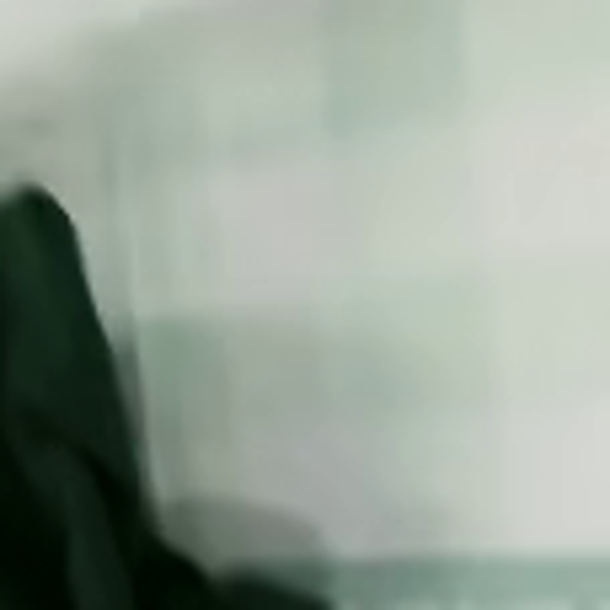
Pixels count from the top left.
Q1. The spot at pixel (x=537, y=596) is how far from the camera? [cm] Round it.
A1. I'd say 32 cm.

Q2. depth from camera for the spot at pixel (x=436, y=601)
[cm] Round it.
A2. Somewhere near 33 cm.

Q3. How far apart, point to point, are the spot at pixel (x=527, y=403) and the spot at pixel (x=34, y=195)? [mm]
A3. That's roughly 165 mm.

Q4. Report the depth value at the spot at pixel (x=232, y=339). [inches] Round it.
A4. Depth: 14 in.

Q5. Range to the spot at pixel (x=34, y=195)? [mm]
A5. 382 mm.

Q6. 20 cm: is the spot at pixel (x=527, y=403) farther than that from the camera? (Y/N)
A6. Y

